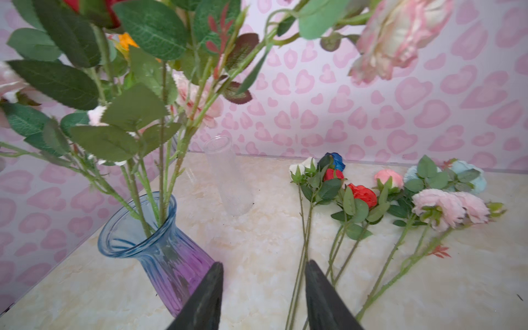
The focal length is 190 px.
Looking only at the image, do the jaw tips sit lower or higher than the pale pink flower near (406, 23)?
Lower.
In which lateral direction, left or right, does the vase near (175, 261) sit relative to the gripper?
Left.
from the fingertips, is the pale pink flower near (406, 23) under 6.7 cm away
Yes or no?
No.
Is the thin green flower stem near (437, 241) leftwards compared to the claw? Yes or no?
No.
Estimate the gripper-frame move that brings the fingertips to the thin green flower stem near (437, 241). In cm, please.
Right by 34.3 cm; down by 19.6 cm; forward by 19.3 cm.
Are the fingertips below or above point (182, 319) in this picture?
Above.
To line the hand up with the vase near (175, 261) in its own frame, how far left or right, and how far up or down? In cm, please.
Left by 12.9 cm; down by 15.9 cm.
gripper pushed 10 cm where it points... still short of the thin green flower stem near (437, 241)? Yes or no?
Yes.
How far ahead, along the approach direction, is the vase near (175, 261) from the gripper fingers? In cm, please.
12.8 cm.
